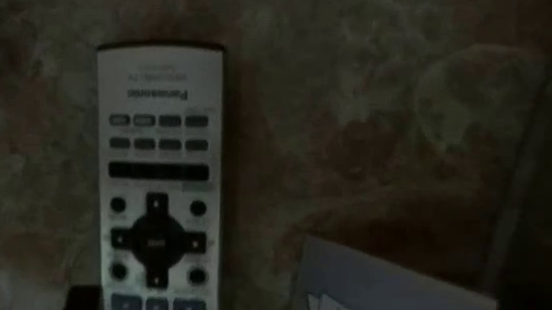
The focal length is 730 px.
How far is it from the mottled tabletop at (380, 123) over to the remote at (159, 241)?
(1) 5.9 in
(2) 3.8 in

2

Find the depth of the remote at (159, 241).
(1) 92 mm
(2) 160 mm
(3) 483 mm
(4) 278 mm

4

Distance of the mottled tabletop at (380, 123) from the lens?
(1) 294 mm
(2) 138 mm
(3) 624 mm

1

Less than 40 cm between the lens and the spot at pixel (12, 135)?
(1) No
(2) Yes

2

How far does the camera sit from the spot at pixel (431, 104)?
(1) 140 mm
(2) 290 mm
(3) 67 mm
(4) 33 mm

2

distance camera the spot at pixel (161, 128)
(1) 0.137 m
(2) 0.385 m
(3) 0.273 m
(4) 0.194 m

3

